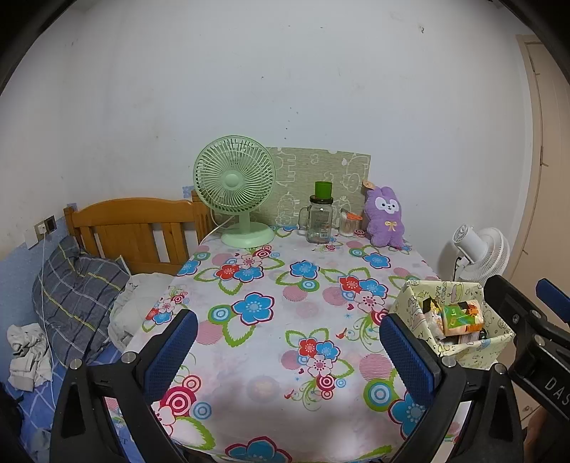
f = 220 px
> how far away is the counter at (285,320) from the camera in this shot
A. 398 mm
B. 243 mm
A
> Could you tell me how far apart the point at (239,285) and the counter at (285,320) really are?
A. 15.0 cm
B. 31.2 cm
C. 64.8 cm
A
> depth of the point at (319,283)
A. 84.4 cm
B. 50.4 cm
B
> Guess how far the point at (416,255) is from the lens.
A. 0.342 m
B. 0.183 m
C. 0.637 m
C
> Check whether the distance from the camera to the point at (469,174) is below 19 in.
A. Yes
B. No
B
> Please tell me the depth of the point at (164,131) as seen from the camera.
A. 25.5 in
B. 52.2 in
A
